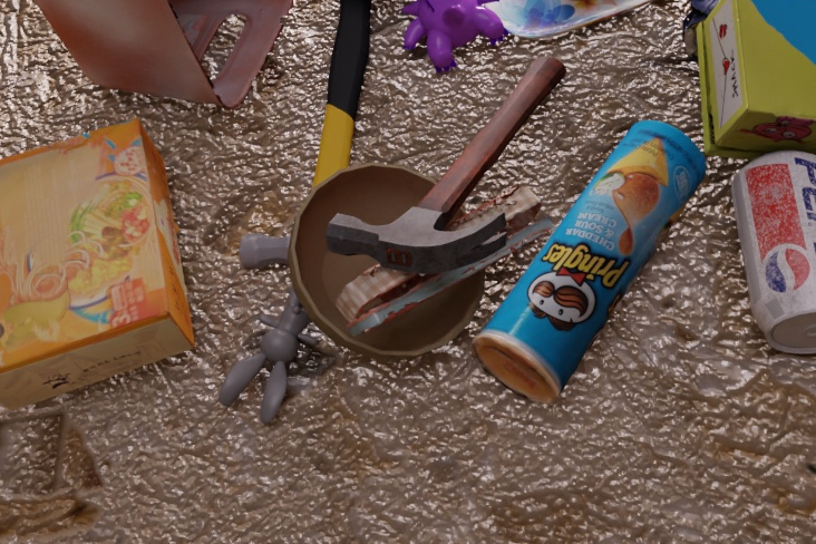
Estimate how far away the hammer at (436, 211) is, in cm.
80.0
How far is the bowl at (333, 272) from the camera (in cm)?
77.2
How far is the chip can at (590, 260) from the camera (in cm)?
76.6
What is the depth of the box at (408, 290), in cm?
74.6
